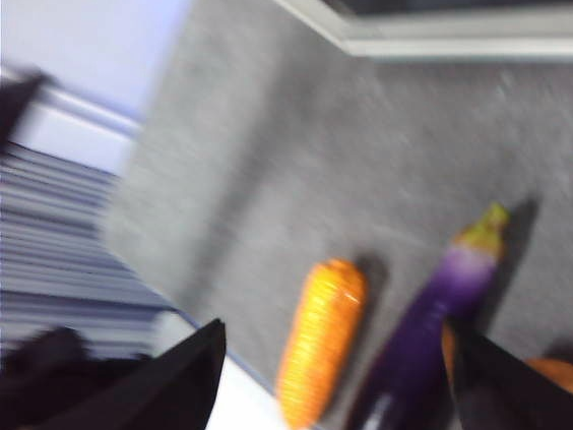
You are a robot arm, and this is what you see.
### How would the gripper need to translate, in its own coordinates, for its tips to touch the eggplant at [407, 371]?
43 millimetres to the right; 106 millimetres down; 113 millimetres forward

